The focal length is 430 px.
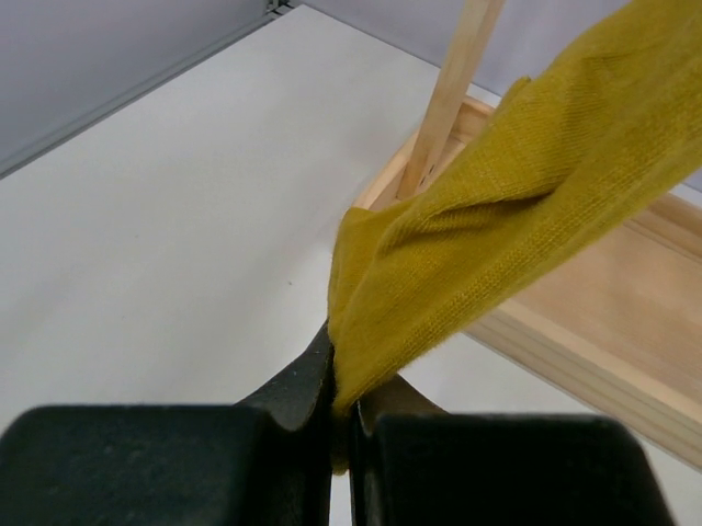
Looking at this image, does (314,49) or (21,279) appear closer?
(21,279)

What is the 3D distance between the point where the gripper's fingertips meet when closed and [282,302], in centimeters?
20.9

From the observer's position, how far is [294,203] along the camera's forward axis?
0.413 m

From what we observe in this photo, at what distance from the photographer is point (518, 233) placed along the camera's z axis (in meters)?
0.088

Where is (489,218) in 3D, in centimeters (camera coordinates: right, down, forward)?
(3.2, -1.1, 9.9)

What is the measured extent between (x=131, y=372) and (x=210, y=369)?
54mm

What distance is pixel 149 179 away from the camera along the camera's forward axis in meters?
0.405

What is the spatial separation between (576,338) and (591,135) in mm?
261

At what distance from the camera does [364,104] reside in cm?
51.6

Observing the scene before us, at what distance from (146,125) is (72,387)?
0.277m

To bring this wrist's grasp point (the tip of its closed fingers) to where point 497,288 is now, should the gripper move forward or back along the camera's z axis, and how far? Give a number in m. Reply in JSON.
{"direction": "back", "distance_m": 0.065}

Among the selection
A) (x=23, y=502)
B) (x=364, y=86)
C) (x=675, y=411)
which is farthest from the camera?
(x=364, y=86)

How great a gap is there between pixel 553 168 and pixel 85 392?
12.57 inches

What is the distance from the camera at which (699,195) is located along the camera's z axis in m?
0.517

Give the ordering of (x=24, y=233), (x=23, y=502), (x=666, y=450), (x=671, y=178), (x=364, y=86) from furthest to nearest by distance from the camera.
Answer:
(x=364, y=86) > (x=24, y=233) > (x=666, y=450) > (x=671, y=178) > (x=23, y=502)

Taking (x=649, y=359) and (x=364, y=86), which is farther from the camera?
(x=364, y=86)

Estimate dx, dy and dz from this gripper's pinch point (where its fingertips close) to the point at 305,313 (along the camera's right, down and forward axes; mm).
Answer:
(-33, 18, 200)

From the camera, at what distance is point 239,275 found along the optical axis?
1.180ft

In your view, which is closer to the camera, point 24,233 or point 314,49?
point 24,233

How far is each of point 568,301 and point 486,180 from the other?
340 mm

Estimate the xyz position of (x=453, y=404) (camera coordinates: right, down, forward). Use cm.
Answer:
(7.7, 10.4, 32.4)

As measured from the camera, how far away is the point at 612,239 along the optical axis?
44.1cm

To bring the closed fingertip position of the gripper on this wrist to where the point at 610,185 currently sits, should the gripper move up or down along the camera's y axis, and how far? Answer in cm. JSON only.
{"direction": "up", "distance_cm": 3.4}

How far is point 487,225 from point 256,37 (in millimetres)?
574

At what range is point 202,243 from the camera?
37.3 cm

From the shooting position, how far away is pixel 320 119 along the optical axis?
0.488m

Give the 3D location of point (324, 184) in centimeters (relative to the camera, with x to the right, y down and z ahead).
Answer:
(-2.7, -8.2, 43.2)
